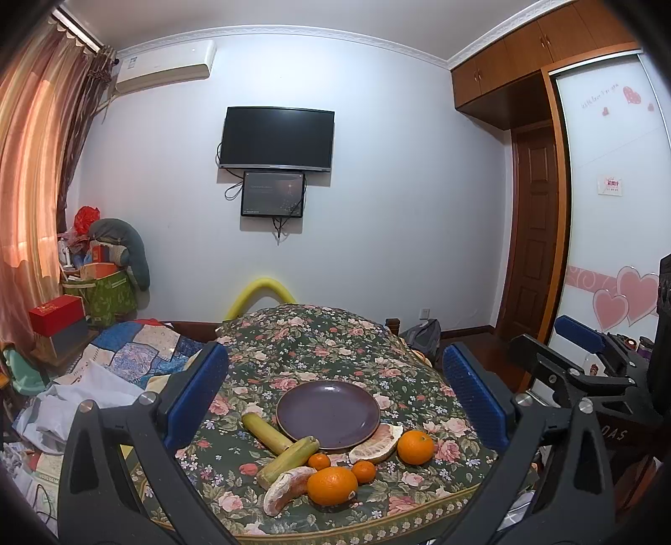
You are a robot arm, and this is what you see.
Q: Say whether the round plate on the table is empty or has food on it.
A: The round plate is empty.
Q: What's the camera's distance to the spot at pixel (409, 54) (cm)? No need to be exact. Say it as you would aloud.
A: One hundred fifty-six centimetres.
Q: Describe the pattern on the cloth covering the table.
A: The cloth has a pattern of pink and cream flowers with leaves on a dark green background.
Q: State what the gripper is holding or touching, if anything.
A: The gripper isn't holding anything; its jaws are apart with nothing gripped between them.
